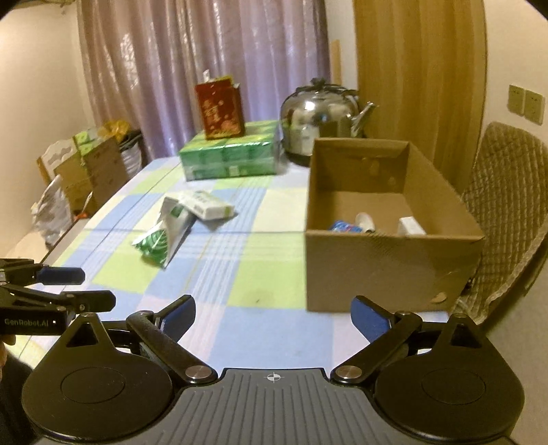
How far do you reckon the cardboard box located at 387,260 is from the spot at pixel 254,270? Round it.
My estimate is 22 centimetres.
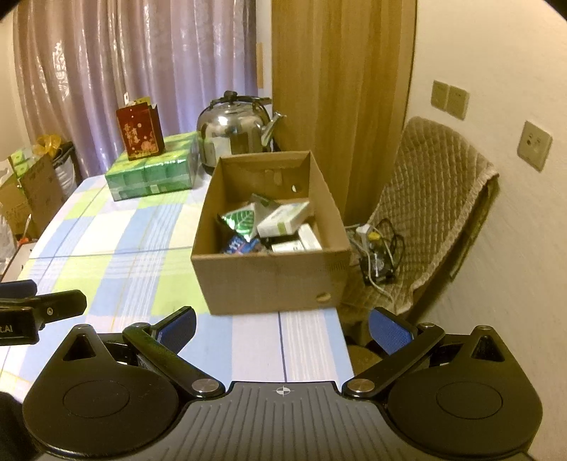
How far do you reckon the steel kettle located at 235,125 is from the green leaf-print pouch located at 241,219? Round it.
My estimate is 34 centimetres.
